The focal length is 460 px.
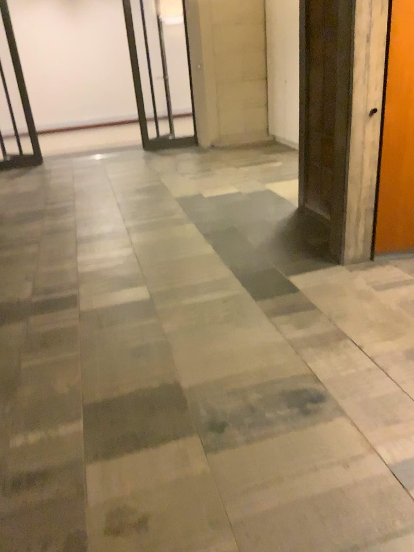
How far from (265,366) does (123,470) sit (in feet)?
2.72

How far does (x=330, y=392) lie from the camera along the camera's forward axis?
2020 millimetres

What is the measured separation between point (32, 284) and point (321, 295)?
2.00 m

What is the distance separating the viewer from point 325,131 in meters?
3.67

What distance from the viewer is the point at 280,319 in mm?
2611

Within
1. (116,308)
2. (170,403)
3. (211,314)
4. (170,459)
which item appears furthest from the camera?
(116,308)

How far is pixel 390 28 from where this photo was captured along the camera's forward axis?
8.69 ft

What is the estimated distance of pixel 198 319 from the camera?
2.65 meters

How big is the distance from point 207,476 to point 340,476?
1.55ft

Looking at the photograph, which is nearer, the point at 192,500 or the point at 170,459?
the point at 192,500

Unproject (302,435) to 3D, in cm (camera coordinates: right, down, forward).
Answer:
(38, 65, 181)

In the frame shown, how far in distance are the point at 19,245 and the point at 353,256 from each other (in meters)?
2.78

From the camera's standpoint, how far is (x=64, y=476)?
1721 millimetres

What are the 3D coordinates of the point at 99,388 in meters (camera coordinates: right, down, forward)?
(-0.50, 0.55, 2.16)

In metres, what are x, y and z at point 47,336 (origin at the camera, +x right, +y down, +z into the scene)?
(-0.90, 0.38, 2.63)

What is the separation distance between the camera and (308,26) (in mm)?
3590

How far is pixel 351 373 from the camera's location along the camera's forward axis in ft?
6.99

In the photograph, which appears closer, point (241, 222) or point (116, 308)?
point (116, 308)

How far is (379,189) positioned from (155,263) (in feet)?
5.33

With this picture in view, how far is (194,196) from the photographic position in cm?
484

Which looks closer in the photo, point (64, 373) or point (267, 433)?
point (267, 433)

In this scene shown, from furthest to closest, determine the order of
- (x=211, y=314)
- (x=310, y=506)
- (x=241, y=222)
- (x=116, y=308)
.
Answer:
1. (x=241, y=222)
2. (x=116, y=308)
3. (x=211, y=314)
4. (x=310, y=506)

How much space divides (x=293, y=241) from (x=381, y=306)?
1107 mm
